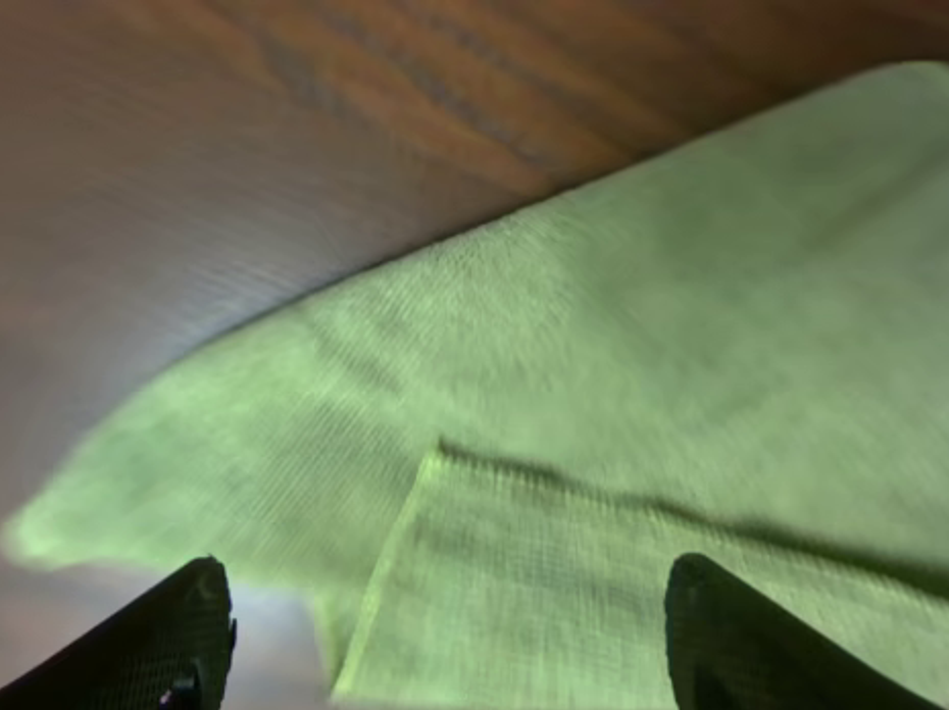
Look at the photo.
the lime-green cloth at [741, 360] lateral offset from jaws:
3.5 in to the right
